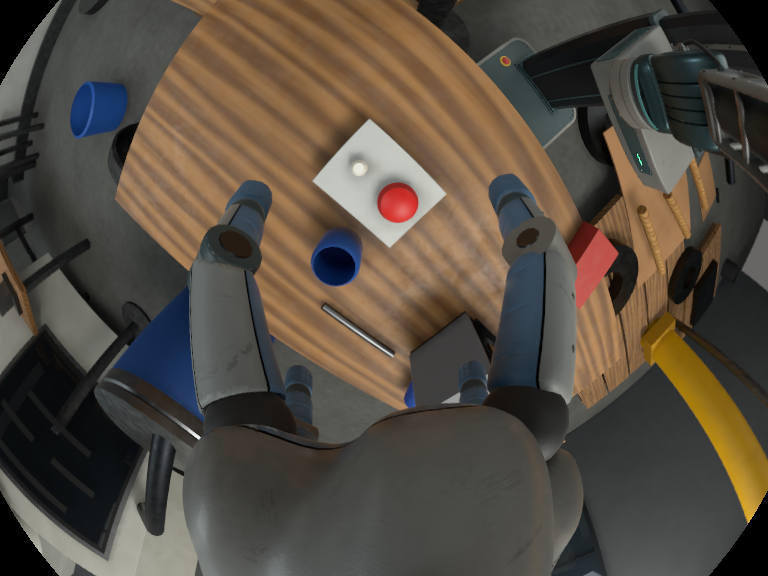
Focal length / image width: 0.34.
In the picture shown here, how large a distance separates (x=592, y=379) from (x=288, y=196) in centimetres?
124.8

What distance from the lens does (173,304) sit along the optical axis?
3.379 ft

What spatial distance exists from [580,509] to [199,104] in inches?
26.67

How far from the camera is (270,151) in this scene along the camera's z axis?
1.360 ft

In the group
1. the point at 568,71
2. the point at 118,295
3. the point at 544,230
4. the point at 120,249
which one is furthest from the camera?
the point at 118,295

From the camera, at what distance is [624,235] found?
110.4cm

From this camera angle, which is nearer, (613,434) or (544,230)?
(544,230)

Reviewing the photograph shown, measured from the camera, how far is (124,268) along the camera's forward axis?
133.8cm

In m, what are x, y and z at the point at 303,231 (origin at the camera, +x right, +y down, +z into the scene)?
(-0.161, -0.113, 0.499)

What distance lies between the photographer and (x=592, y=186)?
3.742 feet

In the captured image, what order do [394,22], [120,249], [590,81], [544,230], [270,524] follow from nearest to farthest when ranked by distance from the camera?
[270,524] < [544,230] < [394,22] < [590,81] < [120,249]

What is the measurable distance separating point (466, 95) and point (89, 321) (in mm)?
3009

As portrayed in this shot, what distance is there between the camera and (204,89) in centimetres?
32.9

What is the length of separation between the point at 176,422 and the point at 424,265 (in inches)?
38.42

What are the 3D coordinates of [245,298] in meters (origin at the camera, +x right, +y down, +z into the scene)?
(-0.036, 0.003, 0.062)

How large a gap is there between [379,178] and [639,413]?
4.237 m

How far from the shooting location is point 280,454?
36 millimetres

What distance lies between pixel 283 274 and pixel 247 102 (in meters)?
0.373

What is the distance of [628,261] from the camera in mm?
1082

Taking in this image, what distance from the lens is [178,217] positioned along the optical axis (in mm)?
463

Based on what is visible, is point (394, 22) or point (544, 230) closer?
point (544, 230)

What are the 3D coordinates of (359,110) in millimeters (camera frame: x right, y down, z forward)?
(-43, -312, 386)

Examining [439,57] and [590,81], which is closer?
[439,57]
